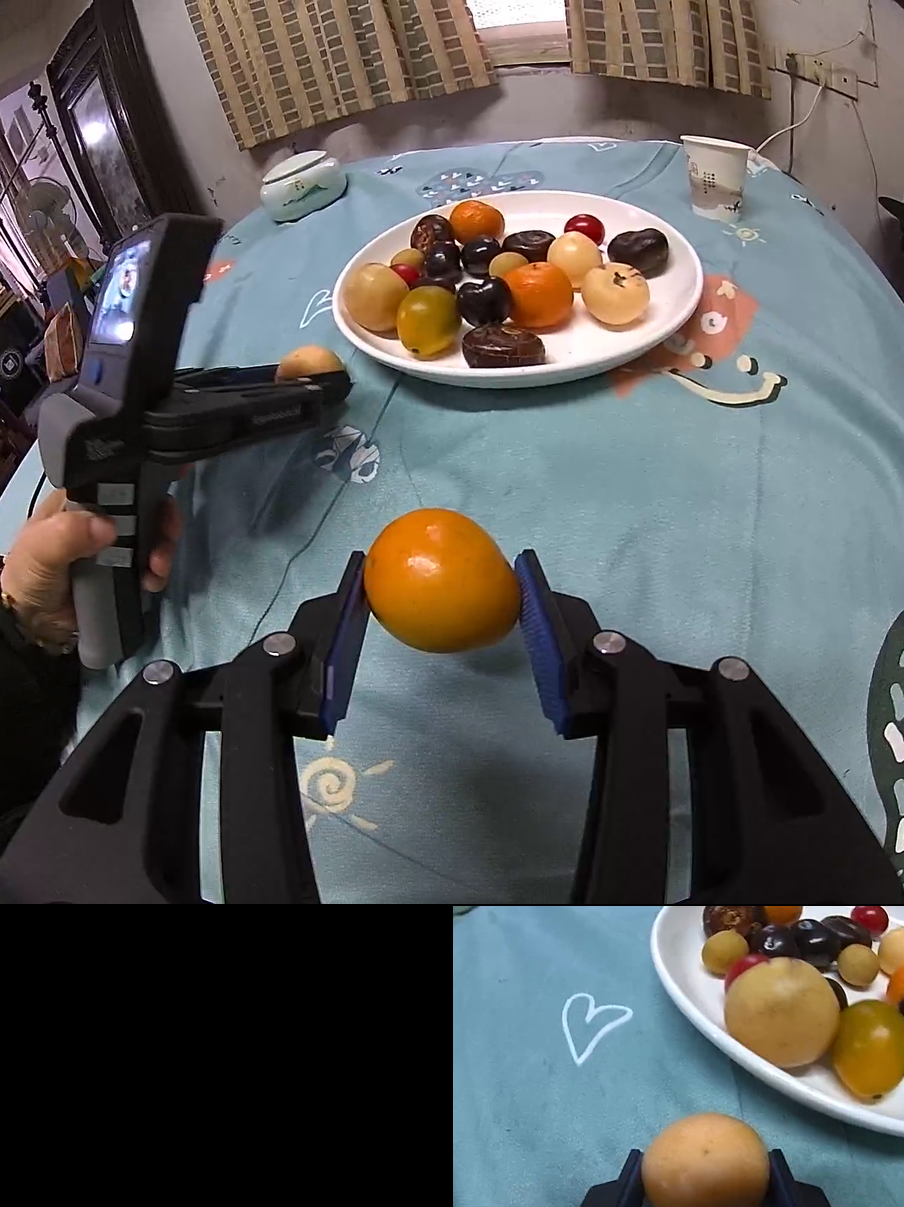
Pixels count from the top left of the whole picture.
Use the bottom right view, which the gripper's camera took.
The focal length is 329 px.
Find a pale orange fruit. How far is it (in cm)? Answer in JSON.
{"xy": [705, 1173], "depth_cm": 9.7}
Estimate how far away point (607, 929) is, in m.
0.232
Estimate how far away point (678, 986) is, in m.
0.136
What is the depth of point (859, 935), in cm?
19.4
